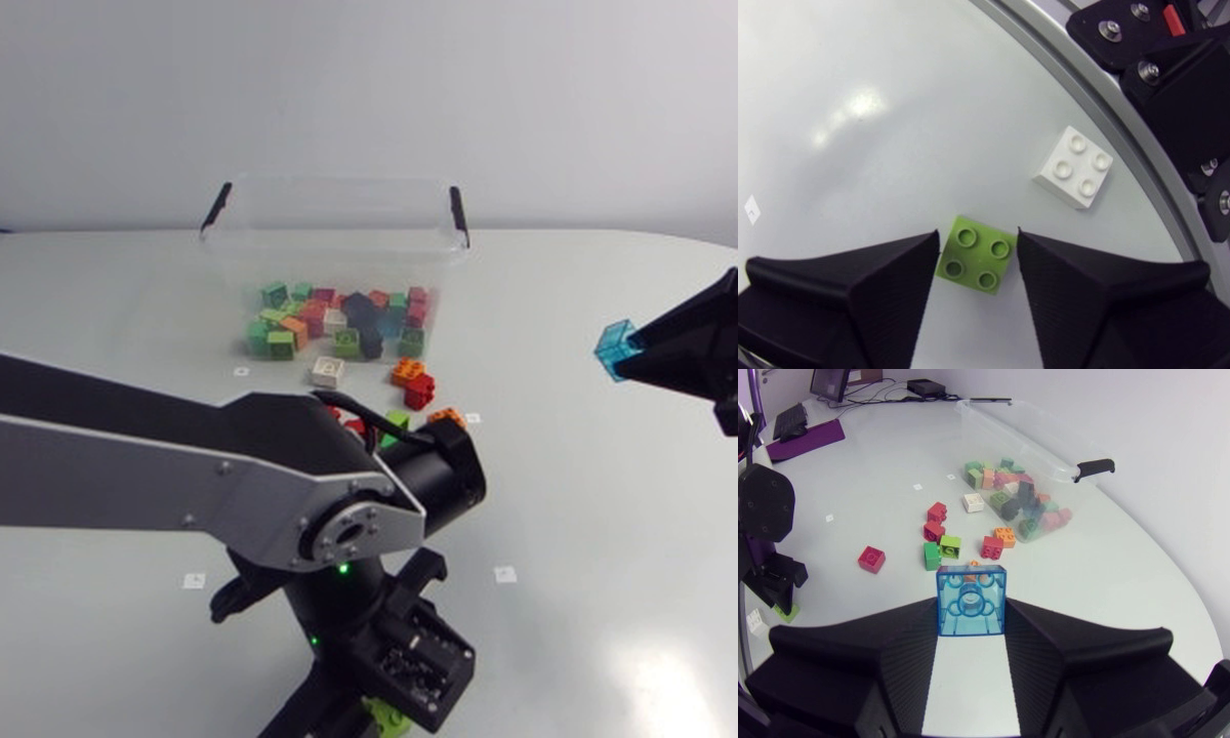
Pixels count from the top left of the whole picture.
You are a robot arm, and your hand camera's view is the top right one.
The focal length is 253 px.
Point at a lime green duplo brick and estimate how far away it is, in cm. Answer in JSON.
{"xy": [978, 254], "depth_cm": 11.6}
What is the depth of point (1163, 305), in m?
0.036
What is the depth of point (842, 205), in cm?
13.4
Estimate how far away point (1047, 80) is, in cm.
14.9
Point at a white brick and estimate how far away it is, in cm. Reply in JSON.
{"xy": [1074, 166], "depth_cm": 12.2}
